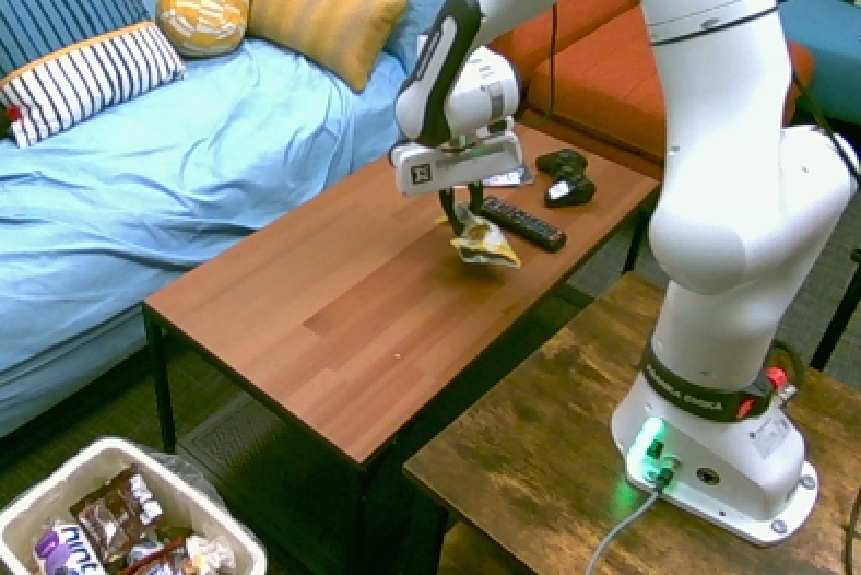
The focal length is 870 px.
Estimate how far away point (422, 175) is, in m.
1.330
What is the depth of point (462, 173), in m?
1.338
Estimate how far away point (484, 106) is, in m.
1.159
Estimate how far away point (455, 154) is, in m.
1.309
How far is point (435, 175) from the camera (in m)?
1.334
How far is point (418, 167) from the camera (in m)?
1.325
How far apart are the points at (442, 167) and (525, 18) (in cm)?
35.7
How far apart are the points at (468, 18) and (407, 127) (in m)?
0.199
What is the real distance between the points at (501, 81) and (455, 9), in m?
0.173
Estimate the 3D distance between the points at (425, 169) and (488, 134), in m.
0.109
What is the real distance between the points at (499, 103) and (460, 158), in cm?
17.4
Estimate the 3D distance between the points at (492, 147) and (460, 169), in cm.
6.0
